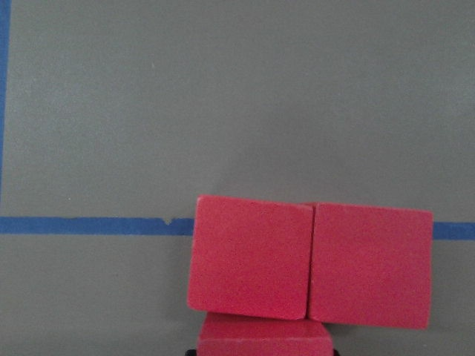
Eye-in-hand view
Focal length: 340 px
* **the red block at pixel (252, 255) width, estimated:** 5.1 cm
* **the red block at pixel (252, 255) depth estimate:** 14.8 cm
